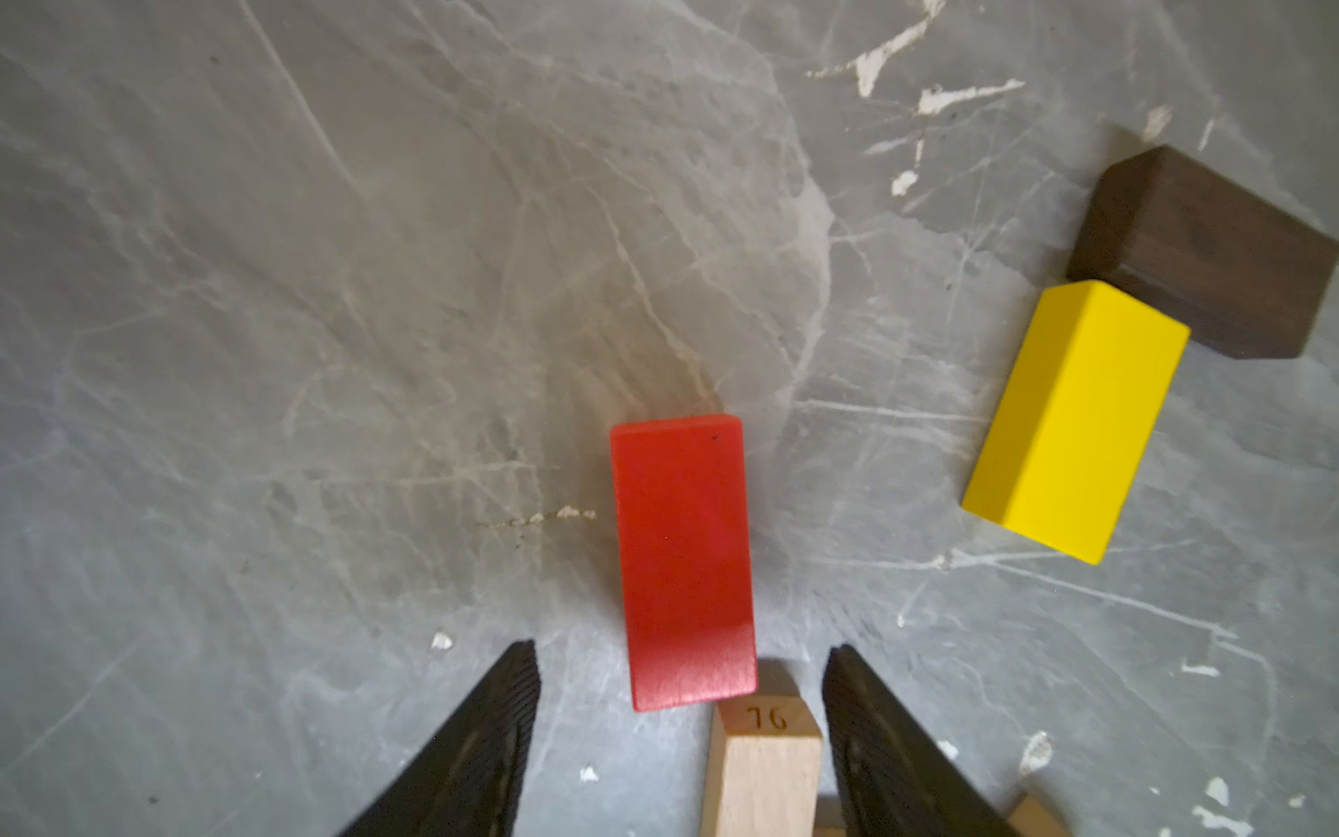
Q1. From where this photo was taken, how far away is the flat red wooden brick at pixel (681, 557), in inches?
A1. 4.1 inches

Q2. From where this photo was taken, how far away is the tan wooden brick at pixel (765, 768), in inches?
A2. 4.4 inches

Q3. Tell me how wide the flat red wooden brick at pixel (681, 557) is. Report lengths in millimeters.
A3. 29 millimeters

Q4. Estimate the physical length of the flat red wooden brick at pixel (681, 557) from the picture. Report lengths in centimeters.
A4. 6.1 centimeters

